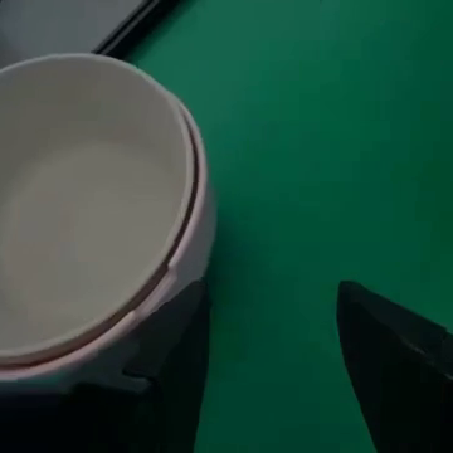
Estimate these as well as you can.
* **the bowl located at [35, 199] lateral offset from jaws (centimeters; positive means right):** -14
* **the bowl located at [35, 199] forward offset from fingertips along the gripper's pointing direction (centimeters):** 16
